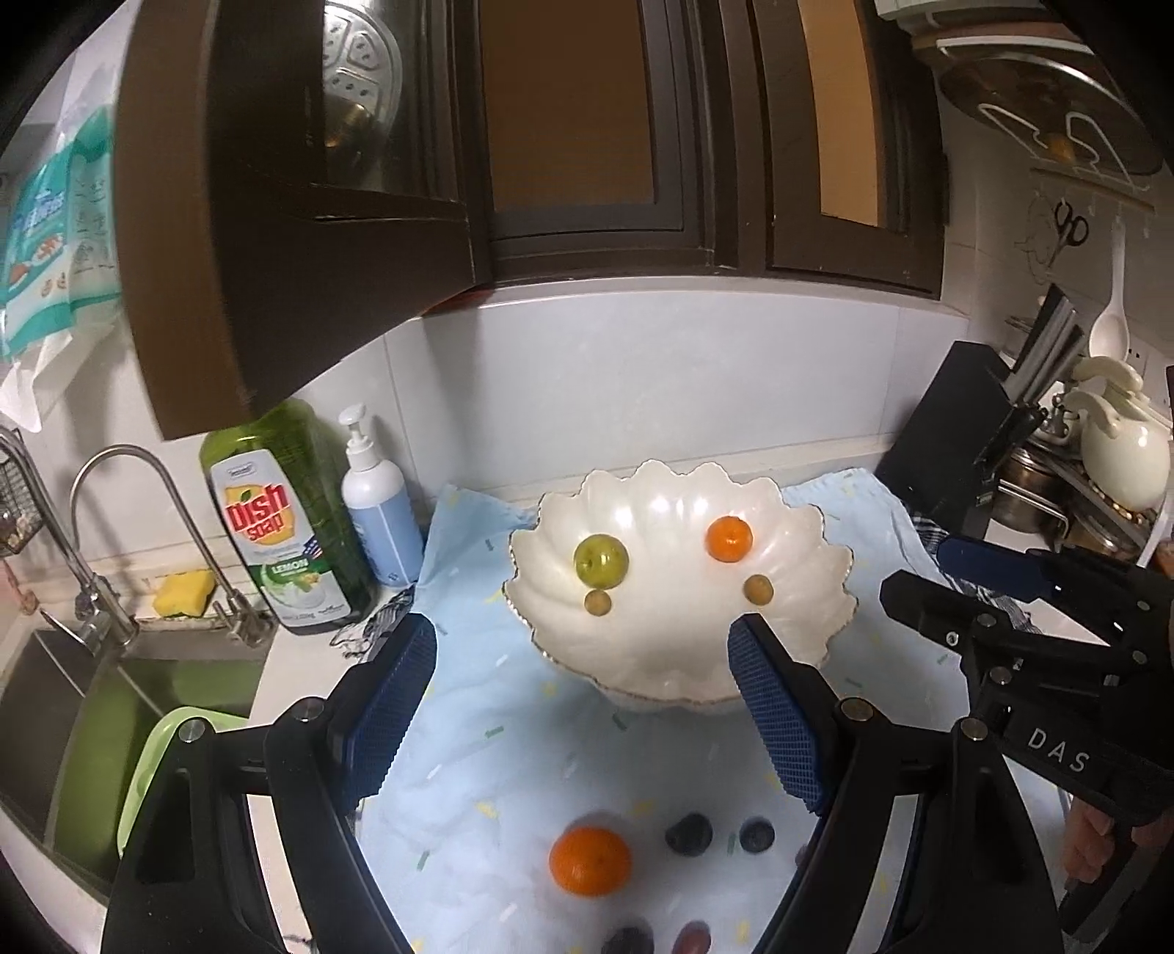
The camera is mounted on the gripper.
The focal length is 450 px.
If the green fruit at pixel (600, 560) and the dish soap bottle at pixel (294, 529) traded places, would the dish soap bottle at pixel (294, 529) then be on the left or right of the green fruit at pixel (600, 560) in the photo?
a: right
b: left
a
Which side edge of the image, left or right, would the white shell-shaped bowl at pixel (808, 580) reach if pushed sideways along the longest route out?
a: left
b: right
a
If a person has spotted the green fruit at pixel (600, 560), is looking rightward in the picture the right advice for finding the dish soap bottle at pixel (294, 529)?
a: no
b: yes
a
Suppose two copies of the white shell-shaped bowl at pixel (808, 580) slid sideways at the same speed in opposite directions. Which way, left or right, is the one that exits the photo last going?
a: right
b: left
b
